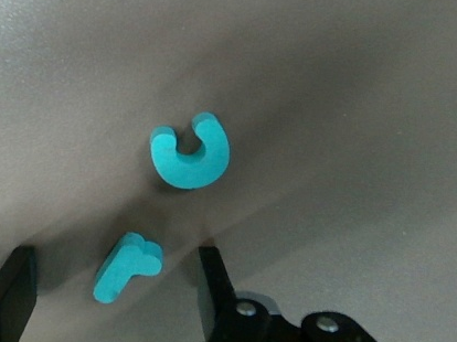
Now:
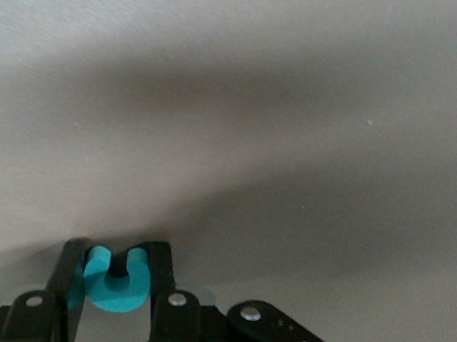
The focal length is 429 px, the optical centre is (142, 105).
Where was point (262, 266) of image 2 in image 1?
[326, 76]
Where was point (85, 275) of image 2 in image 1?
moved
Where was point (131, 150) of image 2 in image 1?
[134, 2]
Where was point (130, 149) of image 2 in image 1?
[133, 2]
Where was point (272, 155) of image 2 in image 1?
out of view
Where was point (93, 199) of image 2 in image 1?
[115, 74]
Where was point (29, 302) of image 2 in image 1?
on the gripper
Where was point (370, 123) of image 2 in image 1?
out of view
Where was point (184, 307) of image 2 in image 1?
on the gripper
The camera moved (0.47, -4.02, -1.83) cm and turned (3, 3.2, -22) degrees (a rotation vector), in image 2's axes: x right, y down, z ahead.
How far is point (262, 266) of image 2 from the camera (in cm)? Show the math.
Match in image 1: (326, 76)
Lens distortion: small
Corrected for the turn = (326, 76) rotated by (-3, -3.2, 22) degrees = (292, 163)
Parallax in y = 163 - 266 = -103 px
Pixels from centre = 163 - 105 = 58 px
Depth = (focal length × move down - pixels from centre × move ahead) / parallax = (429 × (-4.02) - 58 × (-1.83)) / (-103) = (-1724.58 - (-106.14)) / (-103) = -1618.44 / (-103) = 15.7 cm
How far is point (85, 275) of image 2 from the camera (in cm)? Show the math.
Match in image 1: it moved, so can't triangulate
Depth by eye ≈ 14.5 cm
